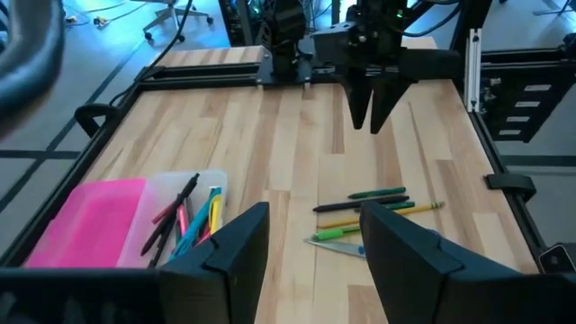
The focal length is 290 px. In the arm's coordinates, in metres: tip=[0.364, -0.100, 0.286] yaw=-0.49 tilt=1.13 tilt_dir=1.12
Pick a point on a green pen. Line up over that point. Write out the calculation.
Green pen: pixel (394, 190)
Going straight down, the gripper lands: below the picture
Offset right in the picture ≈ 0.131 m
Offset up in the picture ≈ 0.228 m
Picture right, in the arm's axes = (cos(yaw), sin(yaw)) = (cos(-0.49), sin(-0.49)) = (0.882, -0.471)
Picture up, in the arm's axes = (-sin(yaw), cos(yaw)) = (0.471, 0.882)
Move = offset right * picture right + offset up * picture up = 0.131 * (0.882, -0.471) + 0.228 * (0.471, 0.882) = (0.223, 0.139) m
Target = tip + move = (0.364, -0.100) + (0.223, 0.139) = (0.587, 0.039) m
Length of the move = sqrt(0.223^2 + 0.139^2) = 0.263 m
Lined up to begin with (within 0.02 m)? 0.263 >= 0.02, so no
